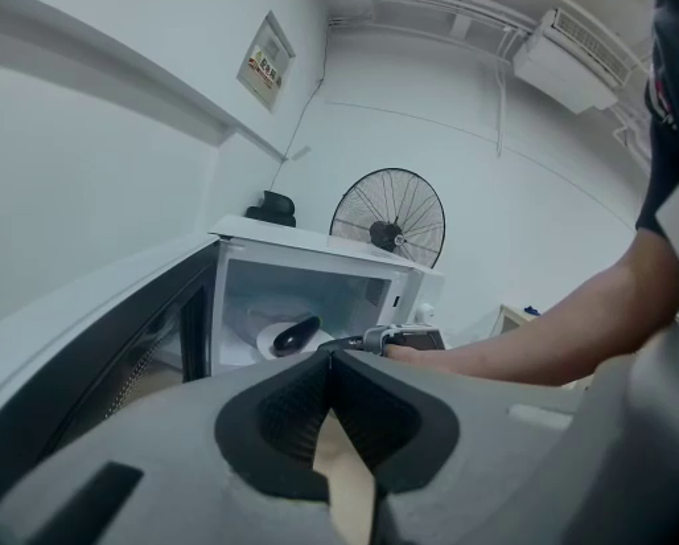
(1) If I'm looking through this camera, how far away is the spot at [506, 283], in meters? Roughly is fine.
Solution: Around 1.54 m.
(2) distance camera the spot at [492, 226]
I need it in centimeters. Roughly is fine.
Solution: The depth is 148 cm.
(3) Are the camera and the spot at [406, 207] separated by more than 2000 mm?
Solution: no
